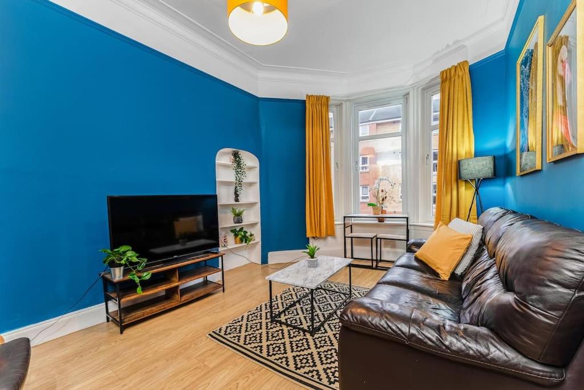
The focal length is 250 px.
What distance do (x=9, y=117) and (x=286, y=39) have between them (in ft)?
9.45

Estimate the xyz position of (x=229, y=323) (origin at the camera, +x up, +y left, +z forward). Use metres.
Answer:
(-1.17, 0.57, 2.24)

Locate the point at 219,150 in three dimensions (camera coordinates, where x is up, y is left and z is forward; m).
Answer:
(0.64, 1.04, 3.51)

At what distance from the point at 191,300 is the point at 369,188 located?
323 centimetres

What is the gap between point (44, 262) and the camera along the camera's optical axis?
201 centimetres

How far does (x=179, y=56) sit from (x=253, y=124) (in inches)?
54.4

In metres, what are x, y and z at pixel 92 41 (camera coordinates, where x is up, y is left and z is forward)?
(1.42, 1.85, 2.27)

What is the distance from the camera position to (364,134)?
439cm

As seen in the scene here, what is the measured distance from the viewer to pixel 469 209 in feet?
10.2

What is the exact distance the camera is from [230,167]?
3.77 meters

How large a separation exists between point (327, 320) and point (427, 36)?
3.62 m

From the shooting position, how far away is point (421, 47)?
3432 mm

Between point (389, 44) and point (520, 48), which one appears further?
point (389, 44)

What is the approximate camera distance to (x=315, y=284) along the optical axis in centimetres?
199

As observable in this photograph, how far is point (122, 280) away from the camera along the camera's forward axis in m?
2.09

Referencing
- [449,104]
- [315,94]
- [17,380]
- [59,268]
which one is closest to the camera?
[17,380]

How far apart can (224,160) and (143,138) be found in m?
1.21

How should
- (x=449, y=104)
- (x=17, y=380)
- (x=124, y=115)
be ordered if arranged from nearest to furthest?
1. (x=17, y=380)
2. (x=124, y=115)
3. (x=449, y=104)

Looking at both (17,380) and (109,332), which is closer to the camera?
(17,380)

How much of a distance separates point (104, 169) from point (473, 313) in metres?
3.03

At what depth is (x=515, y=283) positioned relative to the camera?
3.30 feet

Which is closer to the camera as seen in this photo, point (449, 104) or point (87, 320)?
point (87, 320)

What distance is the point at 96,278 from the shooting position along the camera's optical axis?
229 centimetres
